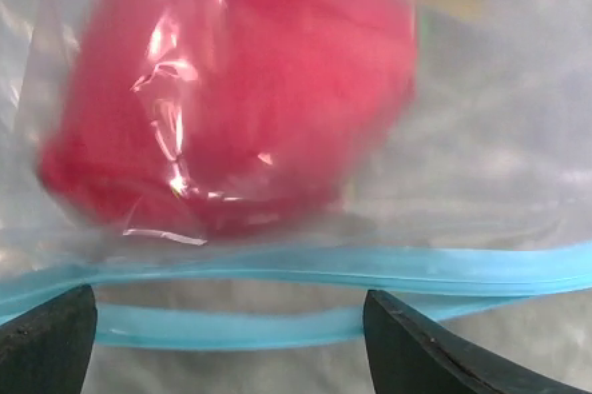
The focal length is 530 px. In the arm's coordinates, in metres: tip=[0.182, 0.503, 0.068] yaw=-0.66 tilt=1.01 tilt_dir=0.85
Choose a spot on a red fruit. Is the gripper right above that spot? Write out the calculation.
Red fruit: at (237, 80)
Spot straight below the gripper: (220, 304)
Error right in the image ≈ 0.005 m
Error up in the image ≈ 0.083 m
Image right, in the arm's axes = (cos(yaw), sin(yaw)) = (cos(-0.66), sin(-0.66)) = (0.790, -0.613)
Image up, in the arm's axes = (-sin(yaw), cos(yaw)) = (0.613, 0.790)
Move = error right * image right + error up * image up = 0.005 * (0.790, -0.613) + 0.083 * (0.613, 0.790) = (0.055, 0.063) m
Target = tip + move = (0.182, 0.503) + (0.055, 0.063) = (0.237, 0.566) m
Distance to move = sqrt(0.055^2 + 0.063^2) = 0.084 m
Lined up (within 0.02 m)? 0.084 >= 0.02, so no
